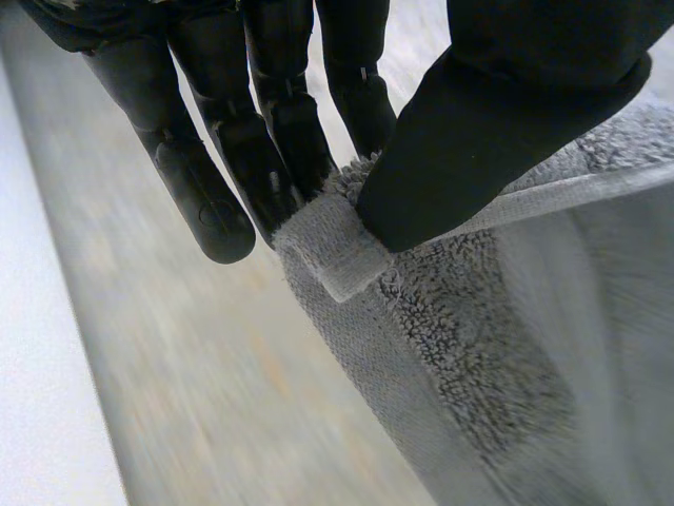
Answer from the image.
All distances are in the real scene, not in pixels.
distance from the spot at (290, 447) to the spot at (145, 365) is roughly 0.236 metres
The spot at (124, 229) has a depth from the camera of 0.680 metres.
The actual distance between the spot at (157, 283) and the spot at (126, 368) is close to 0.131 metres.
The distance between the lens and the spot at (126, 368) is 0.577 metres.
